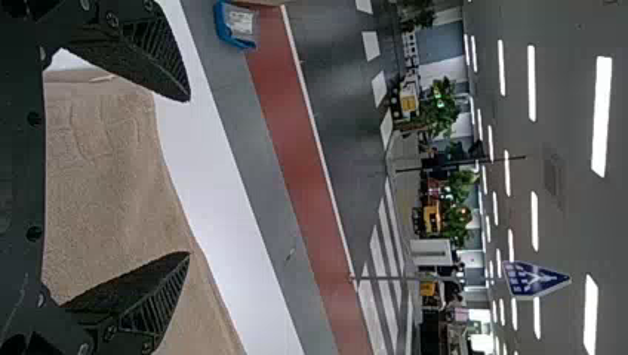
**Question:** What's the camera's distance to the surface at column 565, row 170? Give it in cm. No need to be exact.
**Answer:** approx. 443 centimetres

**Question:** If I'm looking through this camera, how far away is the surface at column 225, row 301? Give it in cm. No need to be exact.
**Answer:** approx. 45 centimetres

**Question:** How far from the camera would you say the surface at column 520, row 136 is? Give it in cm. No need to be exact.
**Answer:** approx. 647 centimetres

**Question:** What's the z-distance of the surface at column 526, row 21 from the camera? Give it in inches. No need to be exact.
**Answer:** approx. 207 inches

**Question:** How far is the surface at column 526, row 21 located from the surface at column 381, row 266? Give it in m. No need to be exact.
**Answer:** approx. 4.70 metres

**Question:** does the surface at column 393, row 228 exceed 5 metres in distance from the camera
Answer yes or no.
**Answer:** yes

